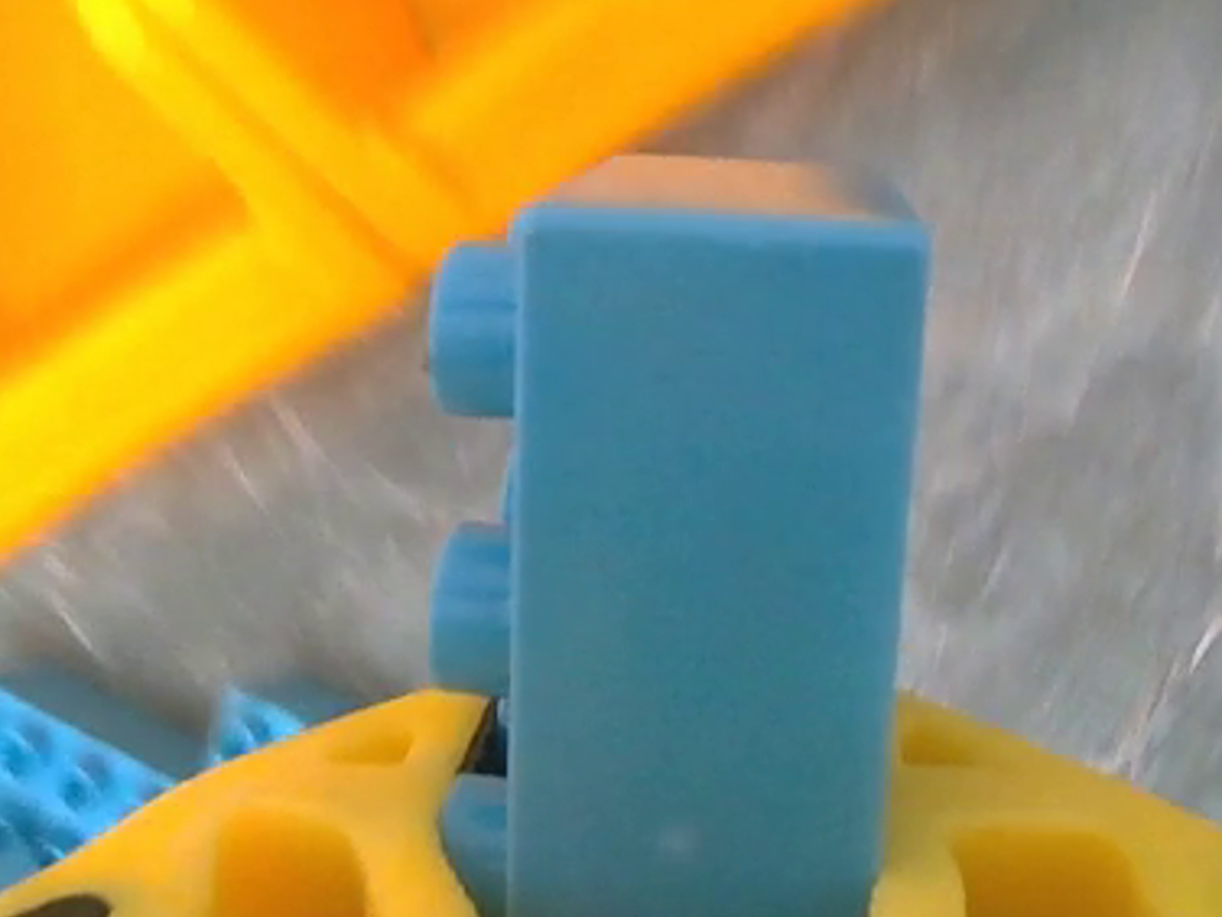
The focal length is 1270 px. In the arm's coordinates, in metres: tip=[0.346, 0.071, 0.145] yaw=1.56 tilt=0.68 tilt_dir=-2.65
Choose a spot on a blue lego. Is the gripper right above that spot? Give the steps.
Blue lego: at (47, 759)
Where the gripper would land: (963, 580)
Offset right in the image ≈ -0.175 m
Offset up in the image ≈ -0.037 m
Image right, in the arm's axes = (cos(yaw), sin(yaw)) = (cos(1.56), sin(1.56)) = (0.011, 1.000)
Image up, in the arm's axes = (-sin(yaw), cos(yaw)) = (-1.000, 0.011)
Move = offset right × image right + offset up × image up = -0.175 × (0.011, 1.000) + (-0.037) × (-1.000, 0.011) = (0.035, -0.175) m
New position = tip + move = (0.346, 0.071) + (0.035, -0.175) = (0.381, -0.104) m
Distance to move = √(0.035² + (-0.175)²) = 0.178 m
Lined up (within 0.02 m)? 0.178 ≥ 0.02, so no
